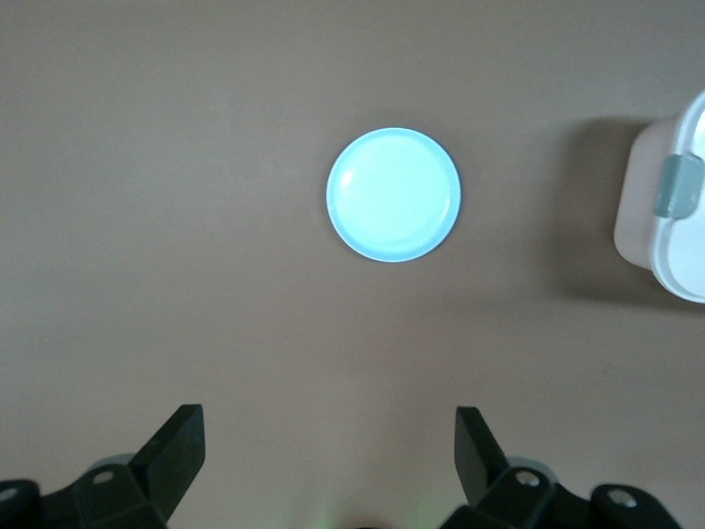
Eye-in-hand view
Is the blue plate at pixel x=394, y=194 nearer to the point the photo was taken from than the white lidded box at pixel x=673, y=215?
[A] Yes
[B] No
B
Is the spot at x=520, y=252 nearer to the point the photo was taken from than the spot at x=75, y=453?
[A] No
[B] Yes
B
